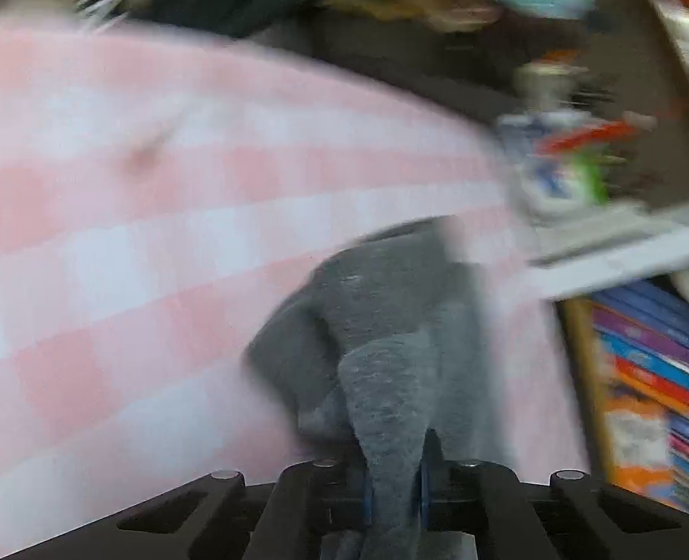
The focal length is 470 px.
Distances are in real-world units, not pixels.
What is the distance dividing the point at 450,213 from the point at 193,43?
24.3cm

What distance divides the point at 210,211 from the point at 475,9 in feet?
1.192

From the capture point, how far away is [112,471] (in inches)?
4.42

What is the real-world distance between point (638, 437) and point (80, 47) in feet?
2.263

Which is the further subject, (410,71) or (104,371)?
(410,71)

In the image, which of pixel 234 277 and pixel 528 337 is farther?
pixel 528 337

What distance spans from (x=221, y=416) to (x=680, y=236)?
512mm

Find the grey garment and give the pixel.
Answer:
(396, 392)

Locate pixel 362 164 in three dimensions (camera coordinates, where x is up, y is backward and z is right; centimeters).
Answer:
(6.9, -27.2, 0.9)

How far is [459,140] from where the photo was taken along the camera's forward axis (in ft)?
1.435

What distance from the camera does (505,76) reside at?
0.433m

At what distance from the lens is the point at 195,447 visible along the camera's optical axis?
137 millimetres

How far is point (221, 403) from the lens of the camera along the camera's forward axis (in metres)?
0.151

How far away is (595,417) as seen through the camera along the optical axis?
1.765 feet

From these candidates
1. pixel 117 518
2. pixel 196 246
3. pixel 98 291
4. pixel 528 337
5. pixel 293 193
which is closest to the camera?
pixel 117 518

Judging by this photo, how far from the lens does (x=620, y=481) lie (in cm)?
53.9

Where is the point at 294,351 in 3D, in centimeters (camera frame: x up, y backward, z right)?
(-2.4, -15.5, -1.7)

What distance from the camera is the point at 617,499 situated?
0.071 metres
